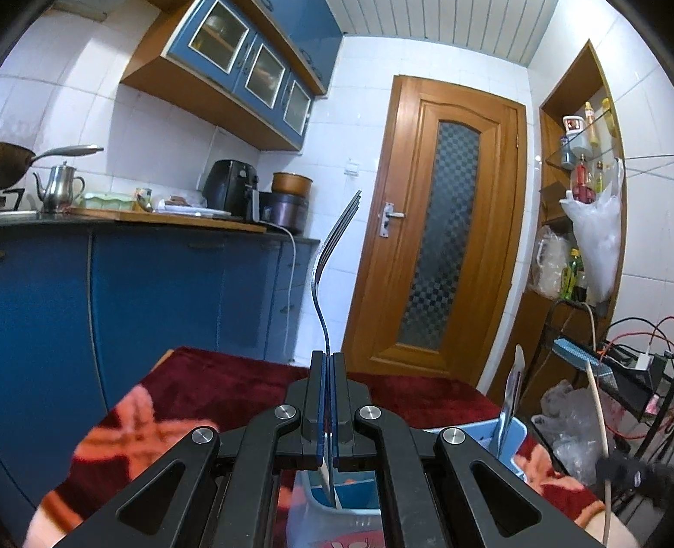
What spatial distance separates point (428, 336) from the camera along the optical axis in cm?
137.0

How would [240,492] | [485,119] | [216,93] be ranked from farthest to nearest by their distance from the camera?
1. [485,119]
2. [216,93]
3. [240,492]

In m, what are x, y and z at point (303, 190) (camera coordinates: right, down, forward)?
(-0.179, -0.449, 1.377)

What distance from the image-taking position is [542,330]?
498mm

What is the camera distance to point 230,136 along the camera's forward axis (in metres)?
1.275

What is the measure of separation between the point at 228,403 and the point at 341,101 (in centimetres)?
170.9

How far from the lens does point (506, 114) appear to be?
1158 millimetres

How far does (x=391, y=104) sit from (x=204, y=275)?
1.365 meters

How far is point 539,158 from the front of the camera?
1090mm

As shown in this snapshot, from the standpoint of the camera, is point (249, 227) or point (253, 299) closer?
point (249, 227)

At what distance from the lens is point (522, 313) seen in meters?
1.090

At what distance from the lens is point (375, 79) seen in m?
1.357

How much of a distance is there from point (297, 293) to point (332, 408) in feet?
4.639

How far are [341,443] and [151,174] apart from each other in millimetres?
1227

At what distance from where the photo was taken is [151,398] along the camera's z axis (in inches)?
9.10

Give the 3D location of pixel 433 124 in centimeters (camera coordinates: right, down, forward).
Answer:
(53.6, -84.0, 125.3)

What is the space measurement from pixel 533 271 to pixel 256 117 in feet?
4.949

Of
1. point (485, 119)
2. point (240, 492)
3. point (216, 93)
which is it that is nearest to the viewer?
point (240, 492)

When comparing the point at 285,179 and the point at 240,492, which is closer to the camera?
the point at 240,492

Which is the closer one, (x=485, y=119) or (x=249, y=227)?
(x=249, y=227)

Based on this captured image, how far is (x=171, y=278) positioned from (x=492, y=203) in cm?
147.8

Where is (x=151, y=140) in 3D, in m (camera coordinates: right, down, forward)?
(-0.770, -0.579, 0.817)

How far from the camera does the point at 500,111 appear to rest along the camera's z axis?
1164 millimetres
